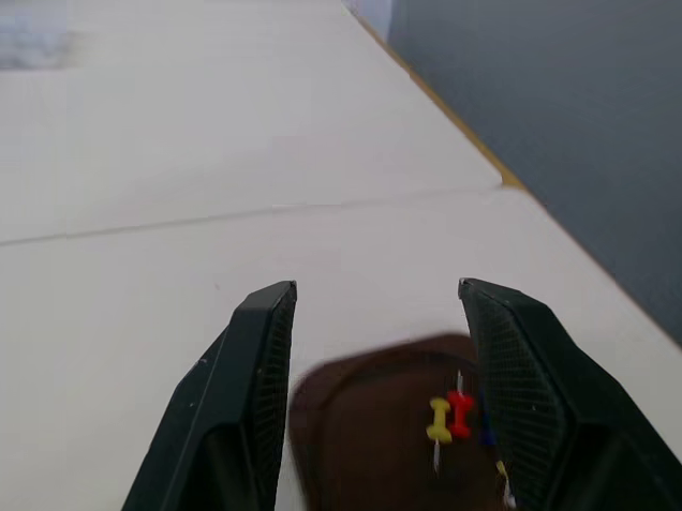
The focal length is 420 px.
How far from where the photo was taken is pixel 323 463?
5.39 inches

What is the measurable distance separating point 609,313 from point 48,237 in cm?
28.7

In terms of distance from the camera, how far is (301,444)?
141 mm

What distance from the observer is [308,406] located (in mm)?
149

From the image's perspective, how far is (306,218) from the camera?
23.9cm

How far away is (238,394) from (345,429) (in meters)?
0.09

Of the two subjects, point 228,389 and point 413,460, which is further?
point 413,460

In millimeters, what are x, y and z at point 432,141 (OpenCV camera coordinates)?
(69, -86, 320)

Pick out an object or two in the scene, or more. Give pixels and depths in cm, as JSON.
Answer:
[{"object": "red pushpin", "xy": [459, 409], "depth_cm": 15.0}, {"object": "brown tray", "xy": [356, 427], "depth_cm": 14.5}, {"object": "yellow pushpin", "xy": [439, 418], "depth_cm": 14.7}]

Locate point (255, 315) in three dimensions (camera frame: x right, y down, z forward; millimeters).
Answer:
(-15, 11, 75)

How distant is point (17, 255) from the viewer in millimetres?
196

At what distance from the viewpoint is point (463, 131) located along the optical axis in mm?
340

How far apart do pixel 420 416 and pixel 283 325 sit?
9.2cm

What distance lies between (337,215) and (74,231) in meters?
0.14

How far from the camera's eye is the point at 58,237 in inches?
8.17

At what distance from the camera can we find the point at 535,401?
0.07 metres

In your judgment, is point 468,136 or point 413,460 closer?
point 413,460

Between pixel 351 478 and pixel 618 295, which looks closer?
pixel 351 478
